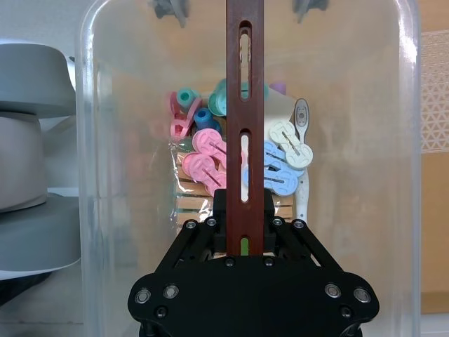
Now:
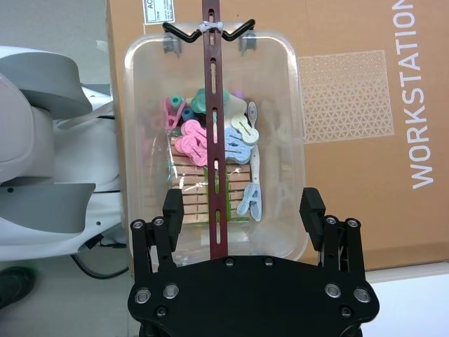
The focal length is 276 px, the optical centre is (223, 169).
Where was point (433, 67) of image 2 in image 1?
out of view
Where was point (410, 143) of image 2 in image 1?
out of view
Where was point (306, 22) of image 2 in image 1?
out of view
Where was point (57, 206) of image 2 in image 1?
[45, 240]
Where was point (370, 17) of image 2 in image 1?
out of view
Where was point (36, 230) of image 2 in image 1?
[20, 271]
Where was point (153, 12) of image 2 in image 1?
out of view
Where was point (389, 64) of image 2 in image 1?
out of view
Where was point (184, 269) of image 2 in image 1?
on the gripper
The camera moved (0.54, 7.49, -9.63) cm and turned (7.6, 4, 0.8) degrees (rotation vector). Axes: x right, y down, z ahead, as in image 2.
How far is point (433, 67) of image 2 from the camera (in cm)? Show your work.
Match in image 1: out of view, so can't triangulate
Depth ~ 46.6 cm
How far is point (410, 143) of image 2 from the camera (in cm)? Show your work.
Match in image 1: out of view, so can't triangulate
Depth ~ 45.9 cm
